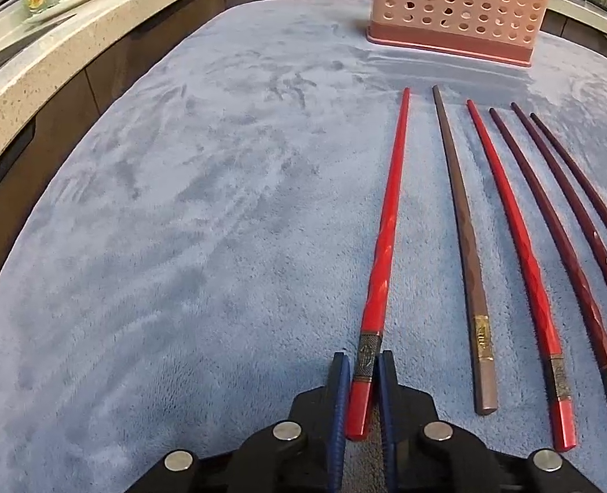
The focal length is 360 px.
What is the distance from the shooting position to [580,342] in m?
0.116

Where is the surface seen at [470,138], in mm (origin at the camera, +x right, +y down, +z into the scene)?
(105, -72, 205)

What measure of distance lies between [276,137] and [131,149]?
103 mm

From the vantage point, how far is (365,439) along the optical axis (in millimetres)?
106

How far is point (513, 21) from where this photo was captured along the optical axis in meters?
0.262

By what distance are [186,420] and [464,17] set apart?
1.265 ft

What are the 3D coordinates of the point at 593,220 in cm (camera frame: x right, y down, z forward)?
(16.9, -1.9, 15.9)

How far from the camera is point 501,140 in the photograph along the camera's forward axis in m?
0.205

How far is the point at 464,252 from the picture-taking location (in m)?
0.148

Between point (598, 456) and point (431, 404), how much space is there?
90 millimetres

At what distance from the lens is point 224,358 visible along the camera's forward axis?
12.9cm

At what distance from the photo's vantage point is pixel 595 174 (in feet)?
0.605

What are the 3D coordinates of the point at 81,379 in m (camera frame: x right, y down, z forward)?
(-0.099, 0.054, 0.125)

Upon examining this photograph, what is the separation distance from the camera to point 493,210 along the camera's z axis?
0.546 feet

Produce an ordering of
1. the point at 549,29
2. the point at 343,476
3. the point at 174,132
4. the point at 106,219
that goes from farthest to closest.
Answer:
the point at 549,29 > the point at 174,132 > the point at 106,219 > the point at 343,476

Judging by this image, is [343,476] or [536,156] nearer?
[343,476]

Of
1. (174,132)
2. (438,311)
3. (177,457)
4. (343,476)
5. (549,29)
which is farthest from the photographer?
(549,29)

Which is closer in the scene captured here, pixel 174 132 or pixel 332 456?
pixel 332 456

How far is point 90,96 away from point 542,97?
46.0 cm

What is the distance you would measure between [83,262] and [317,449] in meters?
0.156

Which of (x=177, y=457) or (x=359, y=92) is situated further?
(x=359, y=92)

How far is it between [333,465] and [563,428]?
0.313 ft

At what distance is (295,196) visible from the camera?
0.178 meters
